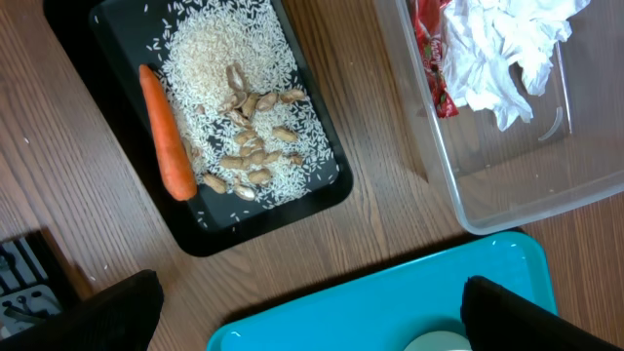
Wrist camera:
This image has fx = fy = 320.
The carrot at (174, 165) sits 25.5 cm from the gripper's fingertips.
To line the gripper up with the red wrapper at (432, 35), it should move 10.3 cm to the right and 6.2 cm up.
Measured at the fingertips, my distance to the black tray at (205, 235) is 28.3 cm.
The forward distance from the fingertips along the tool axis to the red wrapper at (432, 35) is 22.8 cm.
